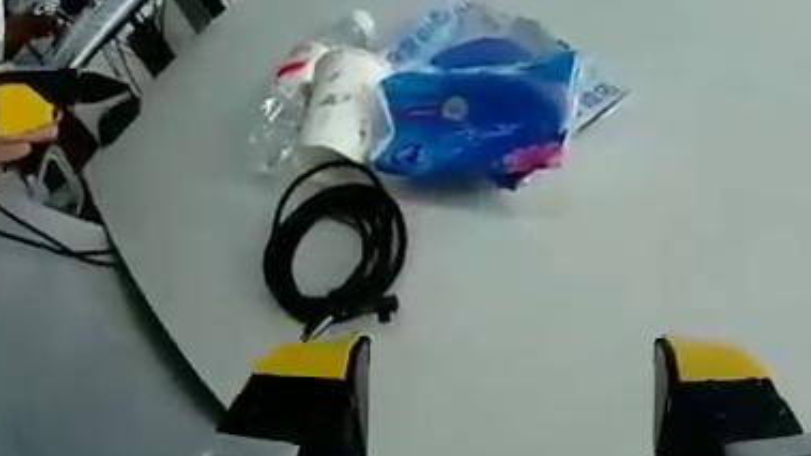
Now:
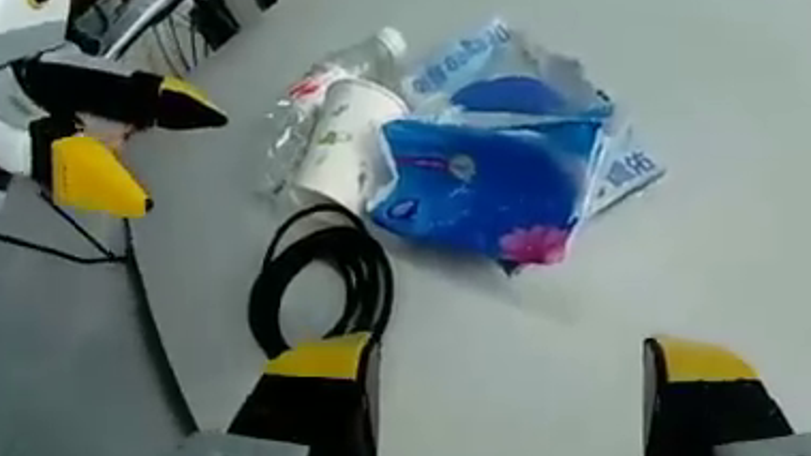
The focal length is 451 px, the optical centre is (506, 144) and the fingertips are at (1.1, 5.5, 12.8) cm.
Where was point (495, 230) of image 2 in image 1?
[496, 152]
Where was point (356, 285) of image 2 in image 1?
[370, 233]
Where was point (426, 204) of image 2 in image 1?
[427, 146]
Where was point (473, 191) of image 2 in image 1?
[468, 128]
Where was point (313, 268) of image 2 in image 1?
[322, 226]
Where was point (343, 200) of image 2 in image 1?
[349, 153]
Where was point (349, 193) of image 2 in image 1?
[353, 147]
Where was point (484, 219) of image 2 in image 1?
[483, 147]
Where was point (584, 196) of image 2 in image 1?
[570, 113]
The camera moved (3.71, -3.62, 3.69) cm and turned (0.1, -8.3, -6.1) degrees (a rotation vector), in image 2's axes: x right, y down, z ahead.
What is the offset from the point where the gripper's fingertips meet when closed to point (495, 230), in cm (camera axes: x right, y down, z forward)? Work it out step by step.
Same point in image 1: (496, 152)
Lens distortion: small
With the camera's turn undone = (496, 152) rotated by (-0.1, 8.3, 6.1) degrees = (561, 155)
Parallax in y = 155 - 230 = -75 px
Pixels from centre = 155 - 144 = 11 px
Depth = (focal length * move down - pixels from centre * move ahead) / parallax = (451 * (-3.62) - 11 * 3.69) / (-75) = (-1632.62 - 40.59) / (-75) = -1673.21 / (-75) = 22.3 cm
Right of the camera = (x - centre x) * depth / focal length = (495 - 506) * 22.3 / 451 = -0.5 cm
Down from the camera = (y - centre y) * depth / focal length = (230 - 144) * 22.3 / 451 = 4.3 cm
From the fingertips = (right, down, depth) - fingertips = (-0.5, 4.3, 22.3) - (1.1, 5.5, 12.8) = (-1.6, -1.2, 9.5) cm
Between the fingers? no
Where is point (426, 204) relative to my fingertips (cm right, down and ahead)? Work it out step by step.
Same point in image 1: (427, 146)
Lens distortion: small
With the camera's turn undone = (427, 146) rotated by (-0.1, 8.3, 6.1) degrees = (493, 142)
Parallax in x = 493 - 426 = 67 px
Pixels from centre = 493 - 506 = -13 px
Depth = (focal length * move right - pixels from centre * move ahead) / parallax = (451 * 3.71 - (-13) * 3.69) / 67 = (1673.21 - (-47.97)) / 67 = 1721.18 / 67 = 25.7 cm
Right of the camera = (x - centre x) * depth / focal length = (426 - 506) * 25.7 / 451 = -4.6 cm
Down from the camera = (y - centre y) * depth / focal length = (204 - 144) * 25.7 / 451 = 3.4 cm
From the fingertips = (right, down, depth) - fingertips = (-4.6, 3.4, 25.7) - (1.1, 5.5, 12.8) = (-5.7, -2.1, 12.9) cm
Between the fingers? no
